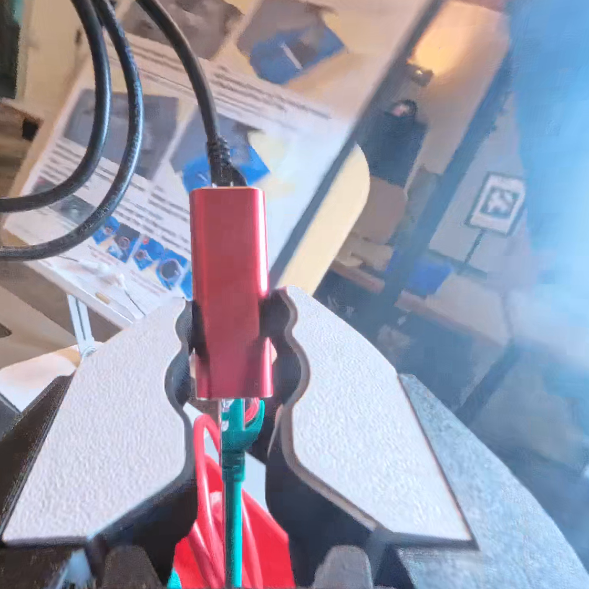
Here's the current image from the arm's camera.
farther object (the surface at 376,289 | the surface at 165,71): The surface at 376,289
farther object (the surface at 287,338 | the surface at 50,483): The surface at 287,338
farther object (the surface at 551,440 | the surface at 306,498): The surface at 551,440
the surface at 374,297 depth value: 162.0 centimetres
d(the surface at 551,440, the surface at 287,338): 93.5 centimetres
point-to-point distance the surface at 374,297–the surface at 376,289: 7.4 centimetres
